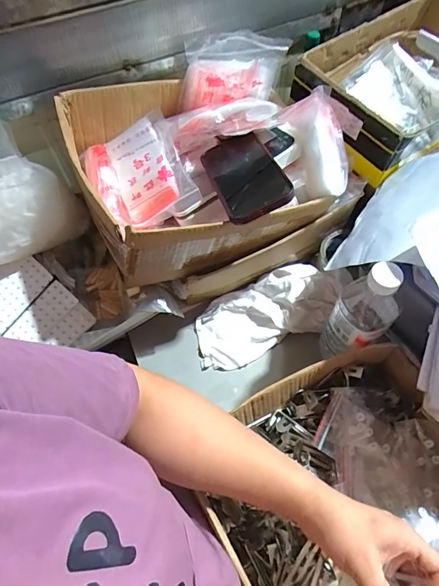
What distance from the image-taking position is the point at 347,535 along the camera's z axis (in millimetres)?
331

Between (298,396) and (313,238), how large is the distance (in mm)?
253

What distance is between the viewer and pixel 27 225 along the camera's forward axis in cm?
51.5

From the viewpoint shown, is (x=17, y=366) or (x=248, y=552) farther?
(x=248, y=552)

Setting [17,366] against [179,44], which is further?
[179,44]

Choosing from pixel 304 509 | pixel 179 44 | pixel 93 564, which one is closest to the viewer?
pixel 93 564

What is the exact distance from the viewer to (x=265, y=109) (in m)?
0.52

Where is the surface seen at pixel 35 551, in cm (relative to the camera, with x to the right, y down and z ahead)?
(-9.3, 13.0, 19.6)

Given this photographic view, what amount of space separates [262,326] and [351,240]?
19.1 centimetres

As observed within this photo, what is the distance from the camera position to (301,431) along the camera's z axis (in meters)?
0.48

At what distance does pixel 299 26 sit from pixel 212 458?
63.3 cm

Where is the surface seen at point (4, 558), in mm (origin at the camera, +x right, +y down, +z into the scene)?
(-102, 126, 184)

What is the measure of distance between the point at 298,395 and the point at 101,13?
0.53 meters

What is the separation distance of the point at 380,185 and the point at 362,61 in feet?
0.70

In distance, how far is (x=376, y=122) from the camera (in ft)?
1.72

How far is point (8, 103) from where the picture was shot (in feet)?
1.71

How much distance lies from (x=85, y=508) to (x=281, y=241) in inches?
16.49

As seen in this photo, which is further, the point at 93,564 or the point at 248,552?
the point at 248,552

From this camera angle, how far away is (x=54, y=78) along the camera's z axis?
1.679 feet

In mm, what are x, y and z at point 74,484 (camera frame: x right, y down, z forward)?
(-85, 112, 227)

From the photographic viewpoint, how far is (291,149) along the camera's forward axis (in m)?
0.52

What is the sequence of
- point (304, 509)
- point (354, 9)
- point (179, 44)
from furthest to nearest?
1. point (354, 9)
2. point (179, 44)
3. point (304, 509)

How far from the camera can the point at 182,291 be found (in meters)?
0.56
